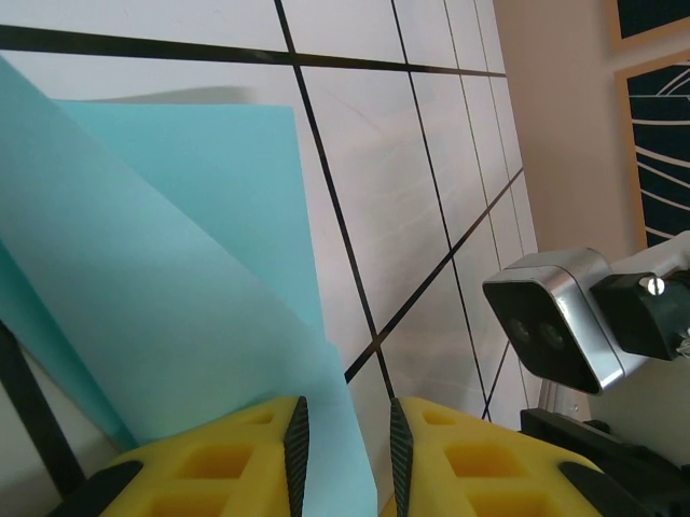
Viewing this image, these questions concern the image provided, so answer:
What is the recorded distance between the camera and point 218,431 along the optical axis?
7.4 centimetres

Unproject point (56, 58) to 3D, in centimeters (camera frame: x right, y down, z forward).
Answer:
(-5.1, -3.6, 7.4)

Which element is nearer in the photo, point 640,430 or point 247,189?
point 247,189

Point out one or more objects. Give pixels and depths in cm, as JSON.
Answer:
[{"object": "paper", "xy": [161, 269], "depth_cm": 7.7}]

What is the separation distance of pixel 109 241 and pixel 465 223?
0.750 feet

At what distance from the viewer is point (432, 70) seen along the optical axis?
0.25 m

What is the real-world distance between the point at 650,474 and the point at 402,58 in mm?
193

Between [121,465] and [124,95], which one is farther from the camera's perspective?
[124,95]

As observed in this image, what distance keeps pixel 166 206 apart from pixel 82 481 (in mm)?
49

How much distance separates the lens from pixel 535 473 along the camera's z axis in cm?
6.1

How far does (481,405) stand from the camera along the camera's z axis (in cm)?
25.3

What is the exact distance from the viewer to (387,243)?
0.570ft

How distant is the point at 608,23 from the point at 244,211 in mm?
522

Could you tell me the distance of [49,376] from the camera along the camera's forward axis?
6.8 cm

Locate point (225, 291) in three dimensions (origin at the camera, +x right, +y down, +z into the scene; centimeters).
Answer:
(-2.4, 0.6, 8.7)

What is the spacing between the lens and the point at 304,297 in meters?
0.12

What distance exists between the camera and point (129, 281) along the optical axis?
0.07 metres

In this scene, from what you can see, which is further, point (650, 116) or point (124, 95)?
point (650, 116)
